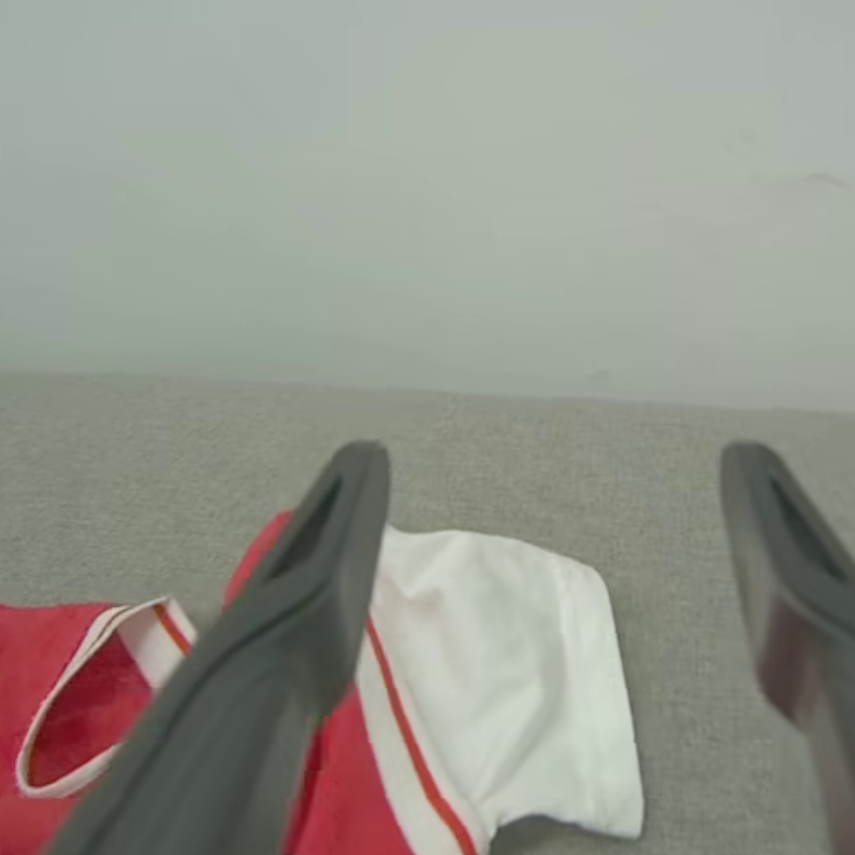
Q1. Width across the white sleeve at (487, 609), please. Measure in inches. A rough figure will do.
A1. Something like 3 inches.

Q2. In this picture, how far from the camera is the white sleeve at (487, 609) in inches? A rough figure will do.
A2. It's about 11 inches away.

